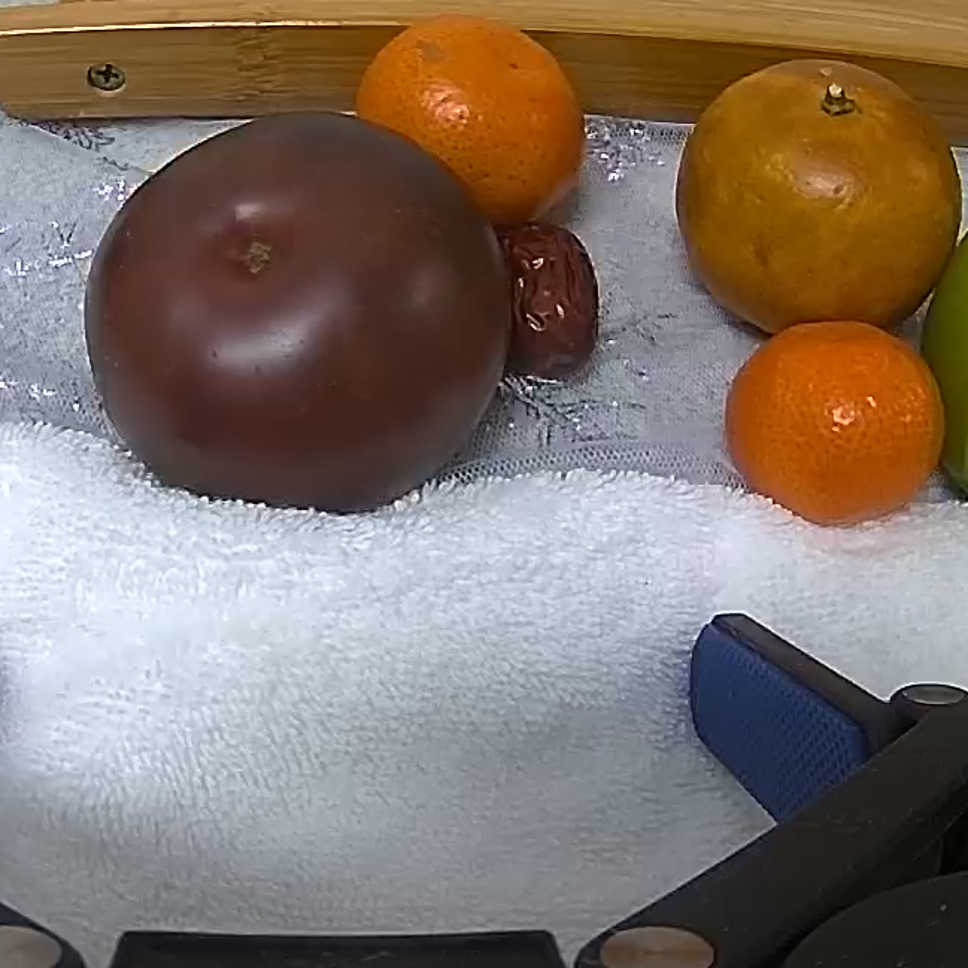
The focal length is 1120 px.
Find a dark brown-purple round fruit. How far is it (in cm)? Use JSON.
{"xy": [296, 334], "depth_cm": 15.3}
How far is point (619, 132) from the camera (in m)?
0.227
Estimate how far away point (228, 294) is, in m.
0.155
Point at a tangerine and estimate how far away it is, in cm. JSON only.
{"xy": [834, 422], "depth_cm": 16.0}
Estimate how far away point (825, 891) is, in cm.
6.4
